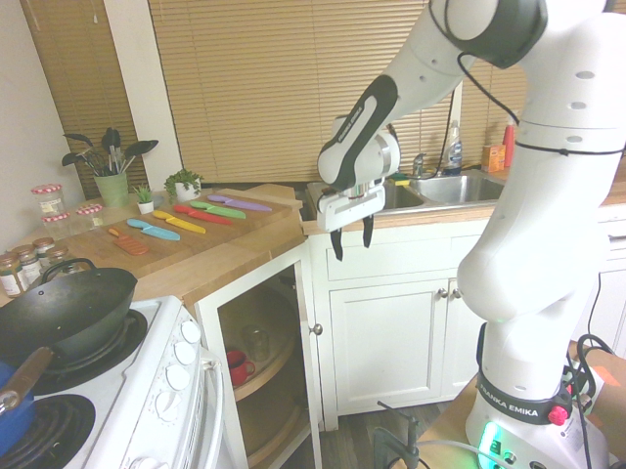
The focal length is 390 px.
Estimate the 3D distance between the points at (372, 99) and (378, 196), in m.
0.363
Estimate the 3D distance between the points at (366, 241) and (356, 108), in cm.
42.6
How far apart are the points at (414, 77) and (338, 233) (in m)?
0.427
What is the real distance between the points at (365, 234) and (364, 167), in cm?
28.9
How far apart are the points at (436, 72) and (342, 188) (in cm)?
26.9
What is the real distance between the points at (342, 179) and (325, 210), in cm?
15.0
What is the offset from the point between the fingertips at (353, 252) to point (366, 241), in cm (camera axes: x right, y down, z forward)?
3.4, -2.8, 0.7
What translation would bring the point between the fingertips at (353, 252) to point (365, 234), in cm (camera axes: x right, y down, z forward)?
3.1, -4.6, 0.1
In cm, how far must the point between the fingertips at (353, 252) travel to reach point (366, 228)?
7.2
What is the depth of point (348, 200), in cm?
90.7
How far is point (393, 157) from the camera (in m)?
0.778
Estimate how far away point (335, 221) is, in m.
0.902
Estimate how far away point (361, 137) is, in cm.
66.7
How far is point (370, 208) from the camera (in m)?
0.959
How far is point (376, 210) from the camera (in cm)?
97.4
